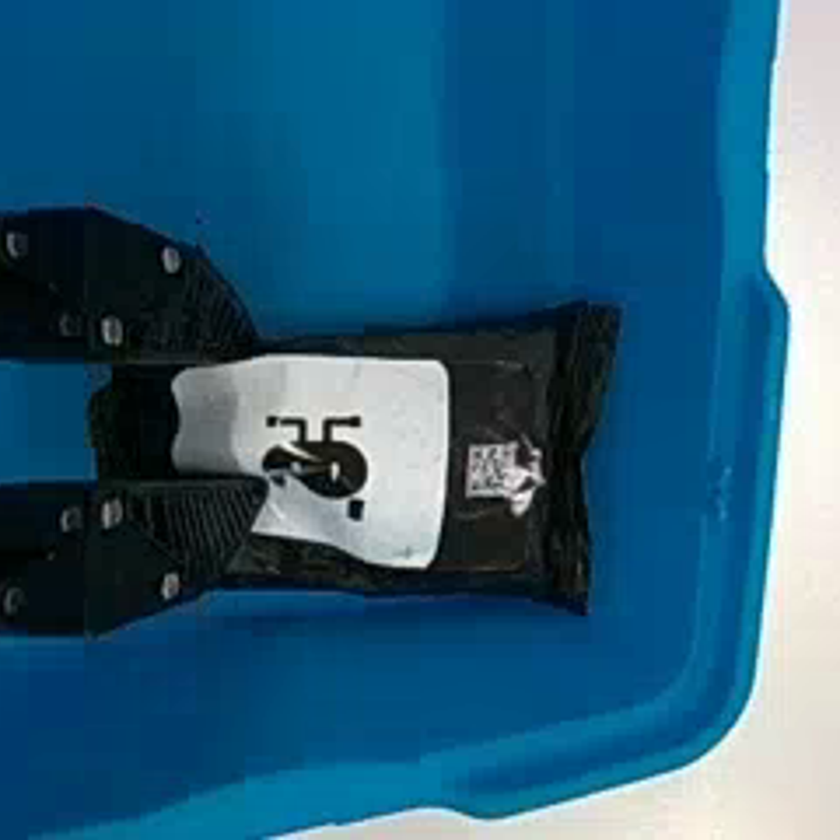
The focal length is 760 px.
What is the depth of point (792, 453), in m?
0.279
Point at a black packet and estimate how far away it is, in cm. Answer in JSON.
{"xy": [411, 432], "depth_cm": 19.3}
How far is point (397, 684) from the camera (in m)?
0.191
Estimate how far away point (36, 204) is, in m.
0.182
